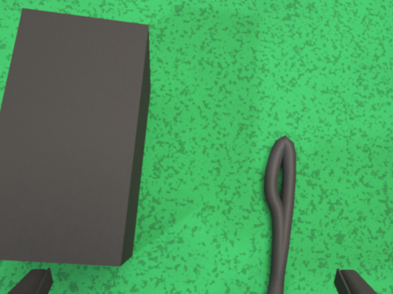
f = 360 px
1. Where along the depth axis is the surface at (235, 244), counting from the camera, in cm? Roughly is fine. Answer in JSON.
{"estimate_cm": 15}
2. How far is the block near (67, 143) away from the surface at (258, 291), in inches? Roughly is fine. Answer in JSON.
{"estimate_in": 4}
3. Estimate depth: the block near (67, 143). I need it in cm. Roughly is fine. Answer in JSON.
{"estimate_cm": 10}
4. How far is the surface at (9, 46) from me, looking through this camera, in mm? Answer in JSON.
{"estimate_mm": 157}
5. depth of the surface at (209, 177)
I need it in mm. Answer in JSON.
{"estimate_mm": 153}
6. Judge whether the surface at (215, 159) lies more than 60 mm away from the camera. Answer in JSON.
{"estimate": true}
